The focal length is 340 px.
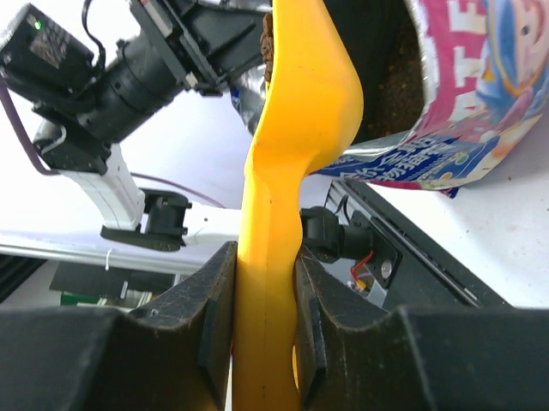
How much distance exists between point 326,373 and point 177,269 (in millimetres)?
870

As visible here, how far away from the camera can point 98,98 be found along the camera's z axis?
29.0 centimetres

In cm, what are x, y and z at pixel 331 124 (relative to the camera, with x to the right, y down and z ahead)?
(2.4, -3.2, 13.5)

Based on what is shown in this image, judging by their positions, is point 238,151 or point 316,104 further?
point 238,151

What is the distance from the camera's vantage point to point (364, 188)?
0.688 meters

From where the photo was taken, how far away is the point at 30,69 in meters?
0.253

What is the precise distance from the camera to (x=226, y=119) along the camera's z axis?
80.1 centimetres

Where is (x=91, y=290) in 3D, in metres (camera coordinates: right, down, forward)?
(-0.529, 0.252, 0.977)

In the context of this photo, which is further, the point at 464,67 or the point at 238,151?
the point at 238,151

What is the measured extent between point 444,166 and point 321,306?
0.231 meters

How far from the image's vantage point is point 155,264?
33.90 inches

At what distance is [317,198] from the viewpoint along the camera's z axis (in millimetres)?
905

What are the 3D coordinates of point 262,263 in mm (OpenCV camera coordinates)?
(-4, 21, 118)

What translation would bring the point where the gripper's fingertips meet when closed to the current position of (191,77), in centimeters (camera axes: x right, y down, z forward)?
(-6.0, -11.7, 11.1)

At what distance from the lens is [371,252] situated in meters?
0.603

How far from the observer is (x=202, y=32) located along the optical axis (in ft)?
0.885

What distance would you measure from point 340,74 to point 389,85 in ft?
0.915

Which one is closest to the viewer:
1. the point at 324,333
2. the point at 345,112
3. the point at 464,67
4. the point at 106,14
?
the point at 324,333

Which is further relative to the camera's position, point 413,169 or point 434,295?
point 434,295

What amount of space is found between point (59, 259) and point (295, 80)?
89.0 cm

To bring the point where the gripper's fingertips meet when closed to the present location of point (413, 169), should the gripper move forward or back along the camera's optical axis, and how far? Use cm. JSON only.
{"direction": "forward", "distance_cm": 10.9}

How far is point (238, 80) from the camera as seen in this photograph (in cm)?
28.2

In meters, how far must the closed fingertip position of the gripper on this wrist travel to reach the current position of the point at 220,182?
0.736

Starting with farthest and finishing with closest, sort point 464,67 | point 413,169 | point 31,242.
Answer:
1. point 31,242
2. point 413,169
3. point 464,67

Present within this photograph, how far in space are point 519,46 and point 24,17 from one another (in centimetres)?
31.8

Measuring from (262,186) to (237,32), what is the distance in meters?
0.193

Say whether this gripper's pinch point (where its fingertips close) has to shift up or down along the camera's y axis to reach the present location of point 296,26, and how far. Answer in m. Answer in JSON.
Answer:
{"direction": "up", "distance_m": 0.091}
